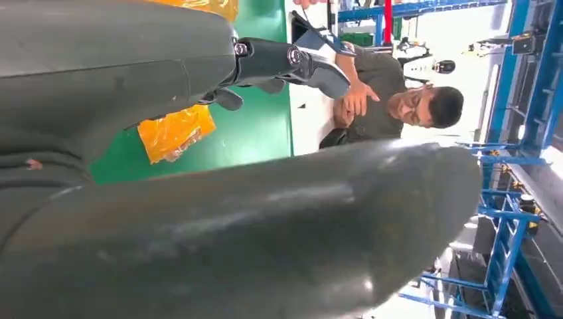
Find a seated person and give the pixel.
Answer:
(398, 100)

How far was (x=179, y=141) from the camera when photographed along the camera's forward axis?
13.98 inches

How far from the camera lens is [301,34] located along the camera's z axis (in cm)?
81.4
